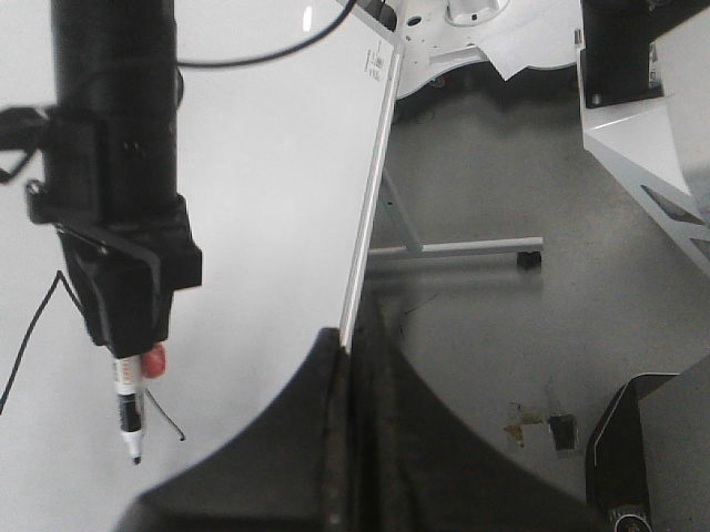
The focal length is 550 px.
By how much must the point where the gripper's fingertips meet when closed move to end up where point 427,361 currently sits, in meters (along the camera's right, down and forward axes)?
(0.164, 0.235, 1.124)

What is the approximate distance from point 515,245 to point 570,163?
0.308 metres

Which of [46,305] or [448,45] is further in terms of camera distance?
[448,45]

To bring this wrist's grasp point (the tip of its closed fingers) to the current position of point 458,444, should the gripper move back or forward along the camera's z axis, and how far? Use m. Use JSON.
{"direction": "back", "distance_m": 0.047}

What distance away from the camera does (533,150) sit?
1456 mm

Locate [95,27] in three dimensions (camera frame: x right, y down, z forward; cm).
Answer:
(-10.3, -8.6, 21.9)

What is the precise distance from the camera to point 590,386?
1088 mm

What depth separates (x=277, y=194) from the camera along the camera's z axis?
1.736ft

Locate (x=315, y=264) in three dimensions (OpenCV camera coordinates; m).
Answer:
(-0.040, 0.020, 0.539)

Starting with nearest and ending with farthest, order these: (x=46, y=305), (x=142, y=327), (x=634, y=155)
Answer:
(x=142, y=327) < (x=46, y=305) < (x=634, y=155)

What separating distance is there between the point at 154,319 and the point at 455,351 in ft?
3.357

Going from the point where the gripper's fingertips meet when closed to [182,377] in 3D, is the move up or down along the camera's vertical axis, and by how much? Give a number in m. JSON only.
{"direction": "down", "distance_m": 0.069}

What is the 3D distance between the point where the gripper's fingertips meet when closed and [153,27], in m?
0.183

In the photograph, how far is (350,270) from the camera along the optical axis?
57.0 cm

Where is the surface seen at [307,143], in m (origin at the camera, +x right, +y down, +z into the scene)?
(-0.051, -0.106, 0.578)

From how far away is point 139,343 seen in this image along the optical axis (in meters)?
0.283

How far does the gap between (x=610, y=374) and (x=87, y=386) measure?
995 mm

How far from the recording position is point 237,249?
481mm

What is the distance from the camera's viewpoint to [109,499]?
0.378 meters

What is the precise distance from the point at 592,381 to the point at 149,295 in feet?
3.373

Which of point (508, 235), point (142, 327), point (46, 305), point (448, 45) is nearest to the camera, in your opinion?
point (142, 327)

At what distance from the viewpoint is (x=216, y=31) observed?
54.4 centimetres

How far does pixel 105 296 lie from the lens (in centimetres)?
26.0

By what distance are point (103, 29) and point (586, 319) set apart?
44.86 inches

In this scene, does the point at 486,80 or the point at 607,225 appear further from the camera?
the point at 486,80

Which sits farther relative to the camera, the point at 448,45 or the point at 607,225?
the point at 448,45

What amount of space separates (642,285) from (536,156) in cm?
44.0
